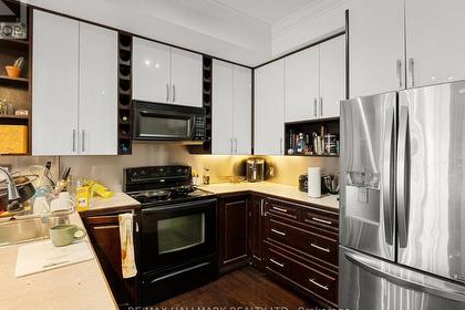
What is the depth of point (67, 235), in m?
1.271
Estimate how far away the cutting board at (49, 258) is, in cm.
116.0
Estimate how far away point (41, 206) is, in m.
1.656
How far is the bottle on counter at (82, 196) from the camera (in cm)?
195.3
